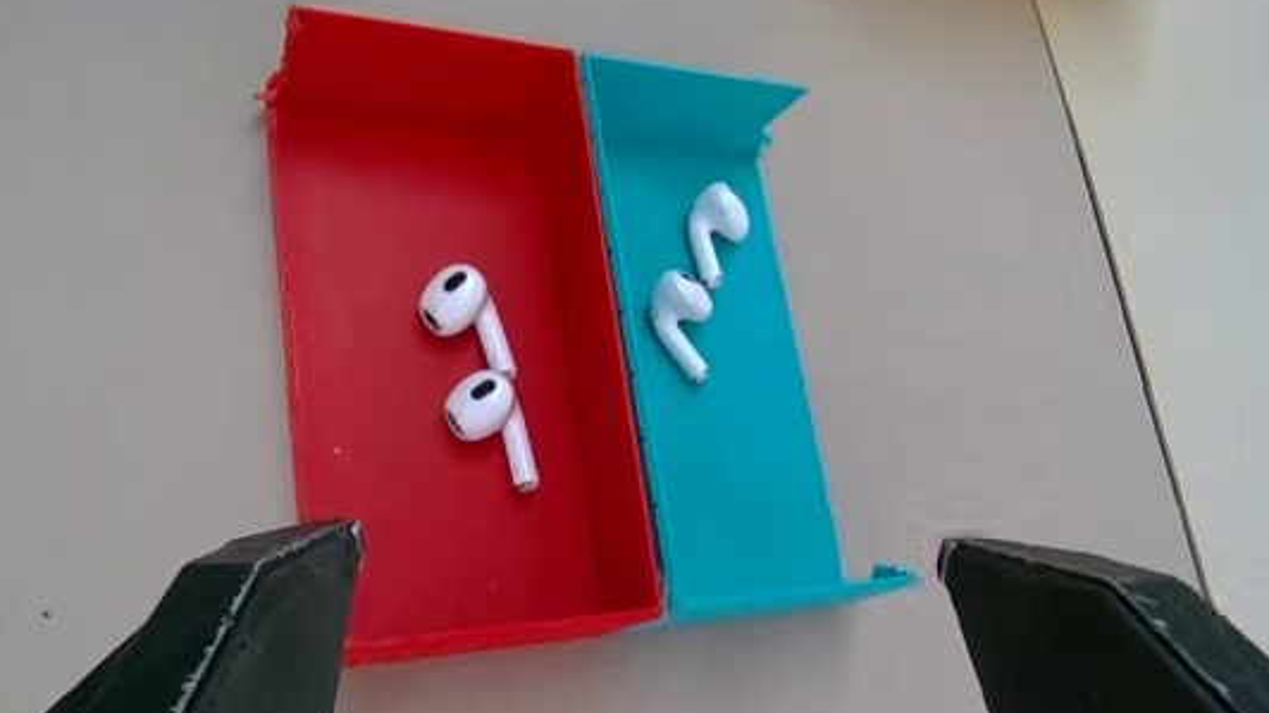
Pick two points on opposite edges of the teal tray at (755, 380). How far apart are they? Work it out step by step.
Real span ~ 15.1 cm
Endpoints: (709, 73), (789, 608)
Span in pixels = sqrt((789 - 709)**2 + (608 - 73)**2) = 541 px
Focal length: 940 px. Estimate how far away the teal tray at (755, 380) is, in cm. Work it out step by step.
Depth = focal length * real span / span in pixels = 940 * 15.1 / 541 = 26.2 cm
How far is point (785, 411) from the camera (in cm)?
27.7
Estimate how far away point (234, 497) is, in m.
0.21
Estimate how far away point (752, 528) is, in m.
0.26
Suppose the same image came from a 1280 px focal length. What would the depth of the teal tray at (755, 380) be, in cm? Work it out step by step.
Depth = focal length * real span / span in pixels = 1280 * 15.1 / 541 = 35.7 cm
